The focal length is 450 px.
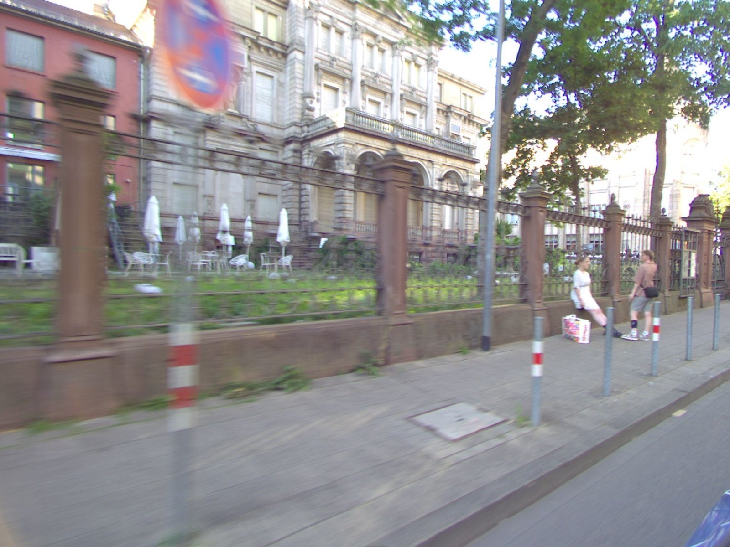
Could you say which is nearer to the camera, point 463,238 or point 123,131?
point 123,131

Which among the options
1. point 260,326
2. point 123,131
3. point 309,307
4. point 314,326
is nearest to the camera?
point 123,131

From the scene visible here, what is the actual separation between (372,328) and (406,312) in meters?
0.63

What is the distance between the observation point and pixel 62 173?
21224 mm

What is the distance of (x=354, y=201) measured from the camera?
5.34 metres

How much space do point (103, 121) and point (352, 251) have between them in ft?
9.03

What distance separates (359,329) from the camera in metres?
5.30

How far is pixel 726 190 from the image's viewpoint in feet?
85.2

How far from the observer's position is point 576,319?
307 inches

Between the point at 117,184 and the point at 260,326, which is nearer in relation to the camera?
the point at 260,326

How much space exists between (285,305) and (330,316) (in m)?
0.62

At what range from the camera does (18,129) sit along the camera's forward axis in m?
3.37

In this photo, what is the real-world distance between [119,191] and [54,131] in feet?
71.9

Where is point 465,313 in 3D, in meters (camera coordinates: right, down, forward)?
(1.47, 0.57, 6.59)

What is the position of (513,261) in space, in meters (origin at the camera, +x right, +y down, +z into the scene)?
(2.51, -0.20, 7.60)

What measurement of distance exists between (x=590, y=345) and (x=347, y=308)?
410cm

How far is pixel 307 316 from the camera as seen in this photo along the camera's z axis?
555cm

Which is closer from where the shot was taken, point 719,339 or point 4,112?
point 4,112

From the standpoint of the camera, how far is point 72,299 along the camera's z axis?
5.89 meters

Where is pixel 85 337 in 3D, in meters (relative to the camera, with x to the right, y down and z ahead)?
(-2.62, 0.57, 4.33)

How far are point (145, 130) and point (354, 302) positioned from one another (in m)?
3.49

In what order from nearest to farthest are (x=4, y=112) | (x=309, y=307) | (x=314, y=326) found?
(x=4, y=112) → (x=314, y=326) → (x=309, y=307)

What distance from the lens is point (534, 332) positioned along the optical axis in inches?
302
